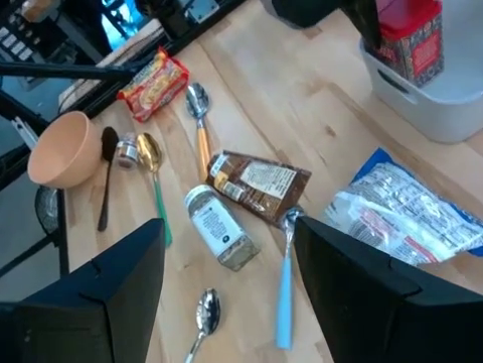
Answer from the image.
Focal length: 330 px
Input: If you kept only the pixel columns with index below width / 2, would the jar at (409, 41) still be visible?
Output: no
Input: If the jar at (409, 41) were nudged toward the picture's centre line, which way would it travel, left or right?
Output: left
